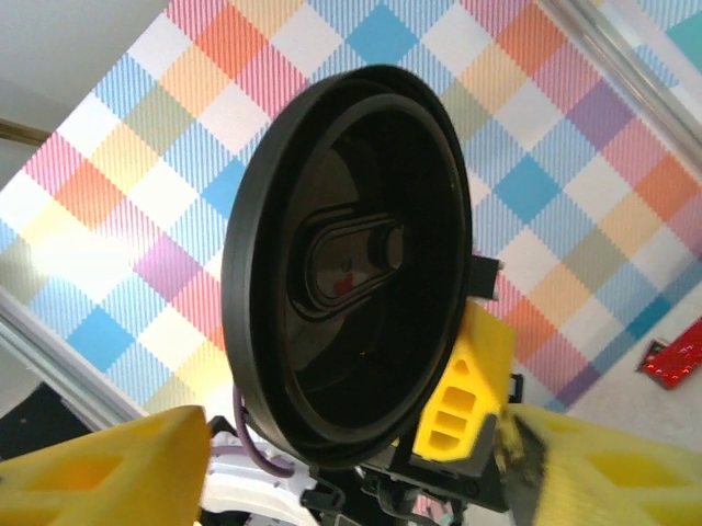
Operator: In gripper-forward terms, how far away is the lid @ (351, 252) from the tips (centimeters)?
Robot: About 3.2 cm
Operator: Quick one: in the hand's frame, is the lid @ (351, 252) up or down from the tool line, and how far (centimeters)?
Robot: Up by 2.7 cm
